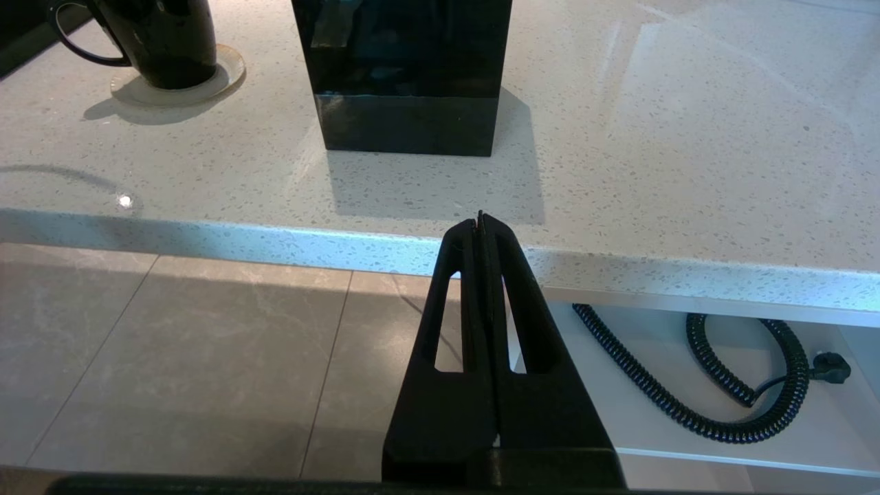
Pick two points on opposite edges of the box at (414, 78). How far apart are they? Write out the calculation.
Real span ~ 12.4 cm
Edges: (309, 78), (501, 78)
Span in the image = 501 - 309 = 192 px
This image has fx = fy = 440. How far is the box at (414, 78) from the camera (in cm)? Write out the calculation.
Depth = focal length * real span / span in the image = 440 * 12.4 / 192 = 28.4 cm
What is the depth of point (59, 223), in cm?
31.1
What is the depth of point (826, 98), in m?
0.412
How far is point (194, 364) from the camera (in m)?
1.144
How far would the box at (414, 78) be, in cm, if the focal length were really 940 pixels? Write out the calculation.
Depth = focal length * real span / span in the image = 940 * 12.4 / 192 = 60.7 cm
